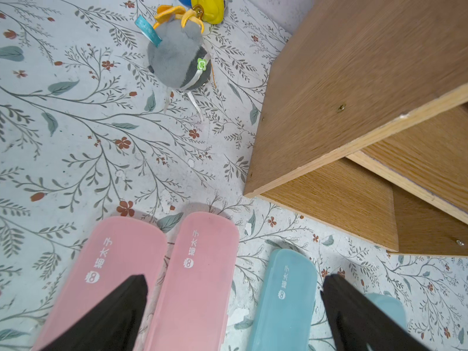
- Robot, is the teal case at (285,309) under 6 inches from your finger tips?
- No.
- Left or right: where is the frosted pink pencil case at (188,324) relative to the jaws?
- Left.
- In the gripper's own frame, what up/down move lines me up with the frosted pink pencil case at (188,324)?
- Down: 12.9 centimetres.
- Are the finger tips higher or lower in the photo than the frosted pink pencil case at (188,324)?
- Higher.
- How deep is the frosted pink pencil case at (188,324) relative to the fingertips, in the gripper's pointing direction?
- 5.0 centimetres.
